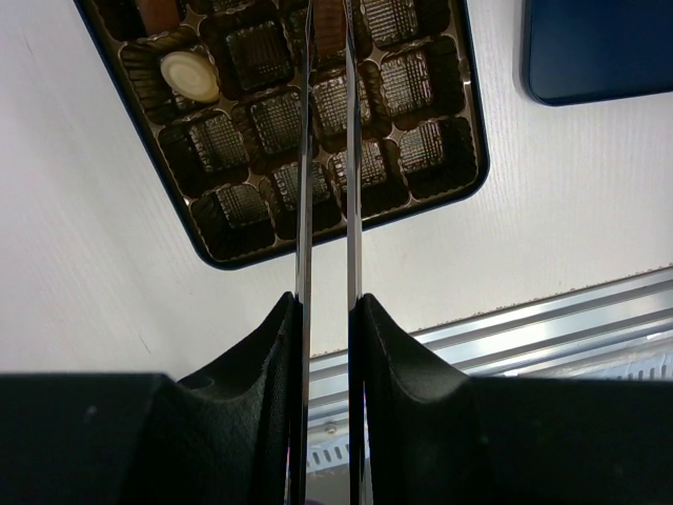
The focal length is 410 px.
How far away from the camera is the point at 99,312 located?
1.064 feet

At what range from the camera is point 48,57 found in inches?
9.89

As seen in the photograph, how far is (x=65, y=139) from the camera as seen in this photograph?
0.271m

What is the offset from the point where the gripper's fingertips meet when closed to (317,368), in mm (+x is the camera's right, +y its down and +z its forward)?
(-14, 81, 210)

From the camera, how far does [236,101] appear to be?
251mm

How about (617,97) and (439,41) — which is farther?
(617,97)

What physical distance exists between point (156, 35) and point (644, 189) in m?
0.350

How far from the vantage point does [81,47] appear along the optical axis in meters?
0.250

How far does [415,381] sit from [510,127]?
0.264 metres

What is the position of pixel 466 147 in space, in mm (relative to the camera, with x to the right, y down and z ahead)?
(77, -64, 247)

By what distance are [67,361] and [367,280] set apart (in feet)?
0.847

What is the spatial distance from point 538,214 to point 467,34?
159 millimetres

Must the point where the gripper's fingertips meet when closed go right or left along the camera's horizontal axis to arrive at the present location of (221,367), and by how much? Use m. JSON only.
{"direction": "left", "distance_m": 0.020}

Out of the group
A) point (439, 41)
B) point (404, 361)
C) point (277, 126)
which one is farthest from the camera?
point (277, 126)

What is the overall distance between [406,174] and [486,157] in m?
0.060

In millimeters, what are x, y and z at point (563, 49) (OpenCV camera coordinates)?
(148, -135, 268)

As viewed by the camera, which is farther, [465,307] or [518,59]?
[465,307]

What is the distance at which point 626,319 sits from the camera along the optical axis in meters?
0.360

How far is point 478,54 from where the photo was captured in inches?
10.51

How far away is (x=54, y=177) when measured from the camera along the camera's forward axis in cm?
28.0

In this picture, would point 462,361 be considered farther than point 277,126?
Yes

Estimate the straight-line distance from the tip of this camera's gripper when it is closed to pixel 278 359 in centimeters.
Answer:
6.0

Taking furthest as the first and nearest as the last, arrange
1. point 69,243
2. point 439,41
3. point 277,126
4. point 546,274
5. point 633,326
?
point 633,326 → point 546,274 → point 69,243 → point 277,126 → point 439,41

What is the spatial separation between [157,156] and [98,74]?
0.084 m

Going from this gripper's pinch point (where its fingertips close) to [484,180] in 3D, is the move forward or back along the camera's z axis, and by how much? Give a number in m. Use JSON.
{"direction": "forward", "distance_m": 0.094}

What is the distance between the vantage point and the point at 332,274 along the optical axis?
323mm

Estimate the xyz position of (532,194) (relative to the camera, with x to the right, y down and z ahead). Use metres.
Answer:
(0.146, -0.045, 0.308)
